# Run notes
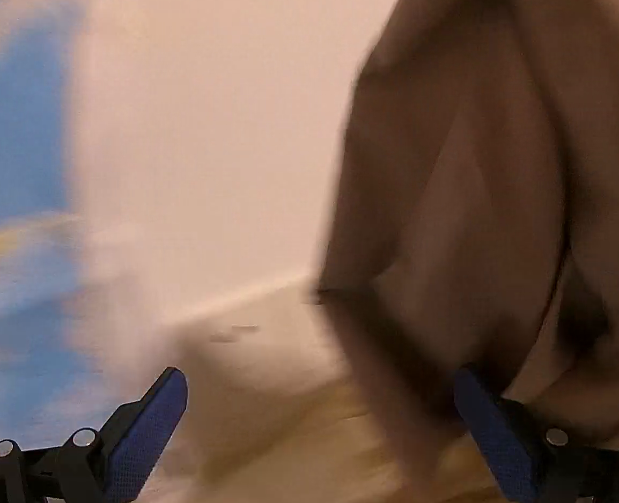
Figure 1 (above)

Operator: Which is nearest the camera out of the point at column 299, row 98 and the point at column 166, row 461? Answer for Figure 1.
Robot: The point at column 166, row 461.
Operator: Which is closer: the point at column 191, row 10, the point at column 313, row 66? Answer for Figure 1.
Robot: The point at column 191, row 10.
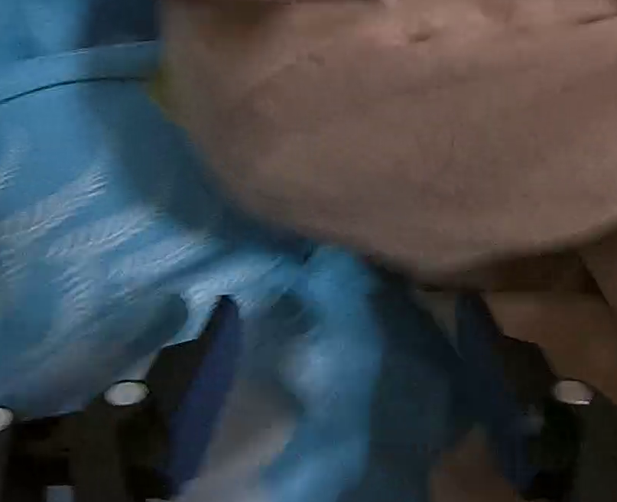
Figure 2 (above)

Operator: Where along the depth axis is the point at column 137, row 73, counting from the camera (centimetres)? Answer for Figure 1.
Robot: 16.6 cm.
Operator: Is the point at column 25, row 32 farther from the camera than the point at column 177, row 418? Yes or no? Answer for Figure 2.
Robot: Yes.
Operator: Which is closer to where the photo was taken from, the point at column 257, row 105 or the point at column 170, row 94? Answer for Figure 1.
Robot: The point at column 170, row 94.
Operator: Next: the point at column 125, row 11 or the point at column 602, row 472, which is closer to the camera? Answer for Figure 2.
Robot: The point at column 602, row 472.
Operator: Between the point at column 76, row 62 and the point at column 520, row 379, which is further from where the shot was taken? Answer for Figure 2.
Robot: The point at column 76, row 62.
